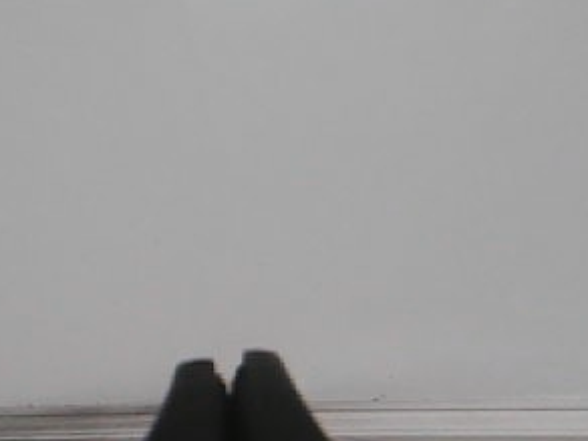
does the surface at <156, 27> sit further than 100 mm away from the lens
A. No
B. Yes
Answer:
B
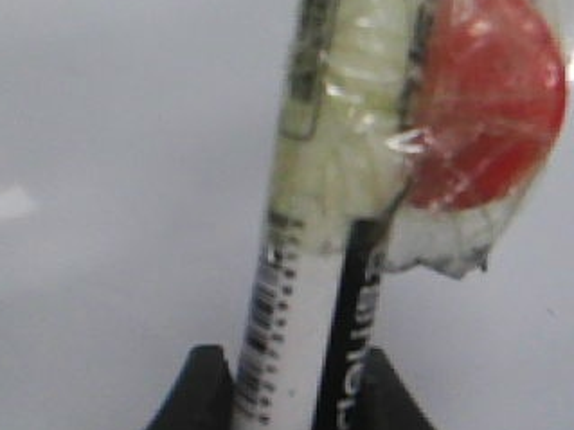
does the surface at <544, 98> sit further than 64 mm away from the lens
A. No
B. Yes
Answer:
B
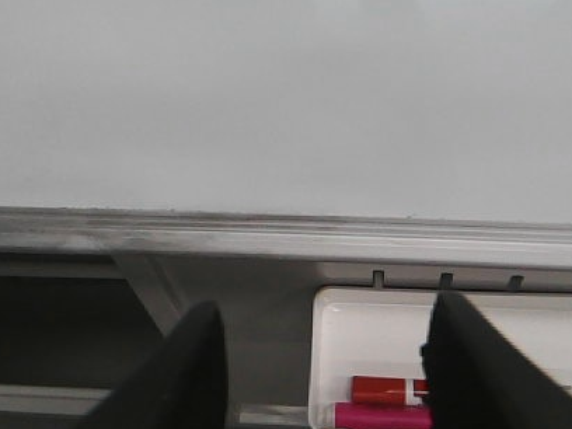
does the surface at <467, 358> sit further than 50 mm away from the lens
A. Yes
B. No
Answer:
A
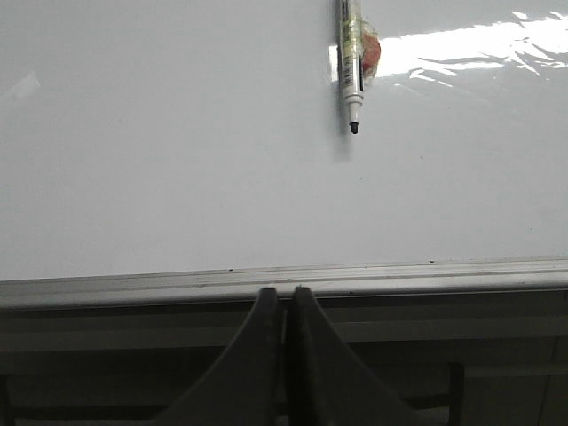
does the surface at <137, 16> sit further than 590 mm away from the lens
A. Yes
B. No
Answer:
B
